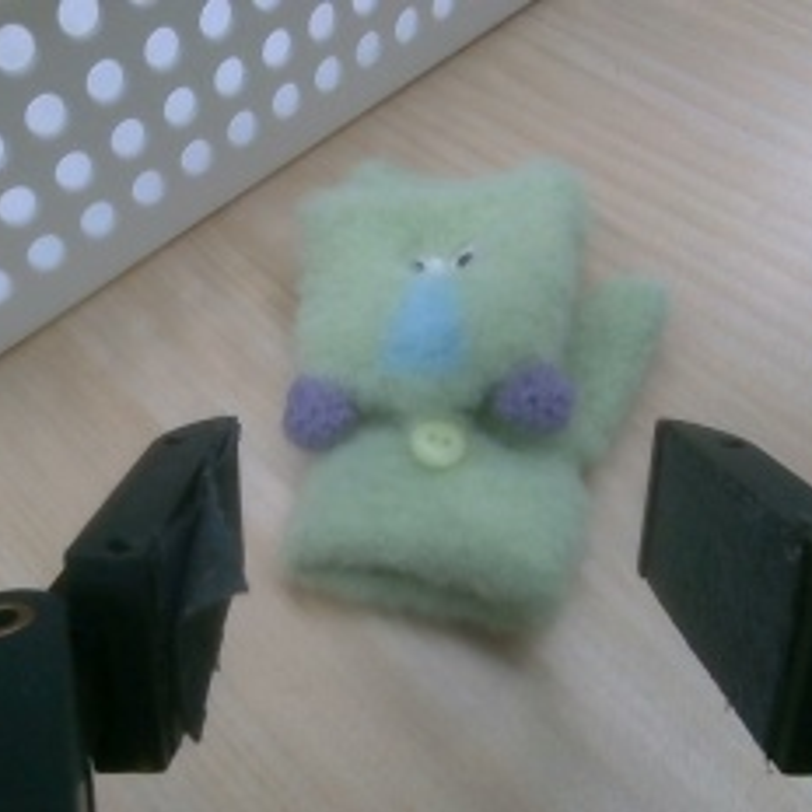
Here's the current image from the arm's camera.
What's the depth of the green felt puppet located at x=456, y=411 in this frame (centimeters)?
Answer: ~15.5 cm
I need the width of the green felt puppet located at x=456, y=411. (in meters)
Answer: ~0.073 m
